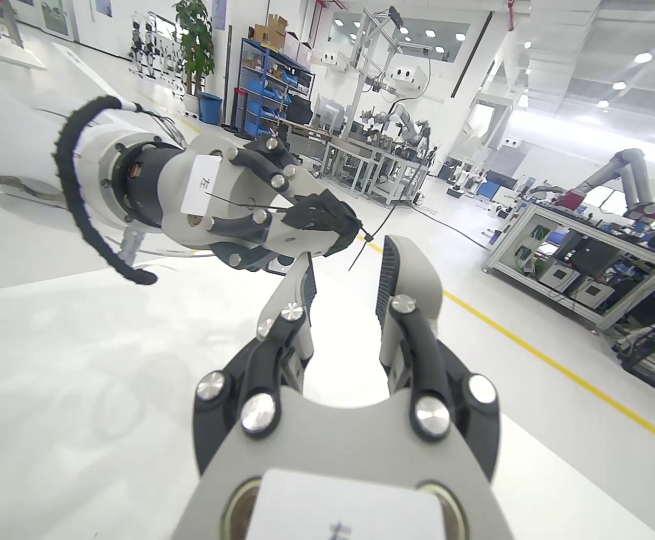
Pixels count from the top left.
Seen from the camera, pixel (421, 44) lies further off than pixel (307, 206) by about 507 centimetres.
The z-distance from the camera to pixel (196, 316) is 34 centimetres.
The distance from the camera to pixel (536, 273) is 265 centimetres.
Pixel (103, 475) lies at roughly 19 centimetres from the camera.
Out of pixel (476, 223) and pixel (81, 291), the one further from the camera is pixel (476, 223).
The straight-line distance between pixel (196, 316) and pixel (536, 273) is 336 centimetres.
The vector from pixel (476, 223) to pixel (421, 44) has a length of 425 centimetres.
